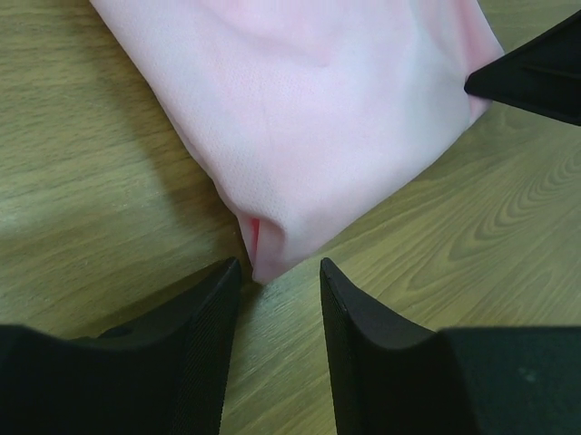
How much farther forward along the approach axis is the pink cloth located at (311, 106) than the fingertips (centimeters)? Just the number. 6.3
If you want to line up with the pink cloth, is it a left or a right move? right
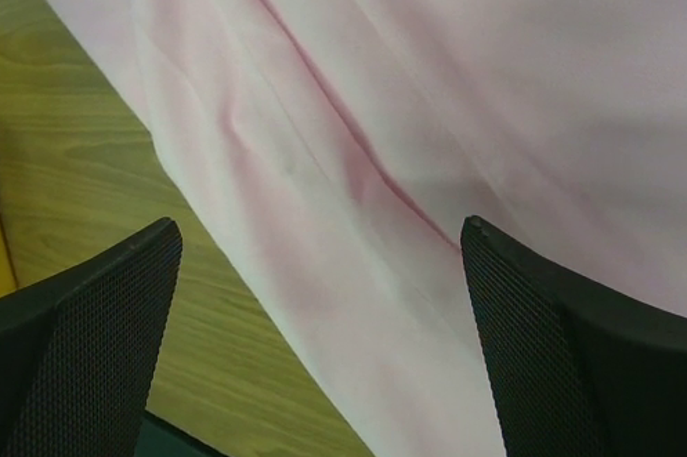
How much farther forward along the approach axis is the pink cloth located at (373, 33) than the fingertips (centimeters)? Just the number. 7.4
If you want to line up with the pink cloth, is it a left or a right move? right
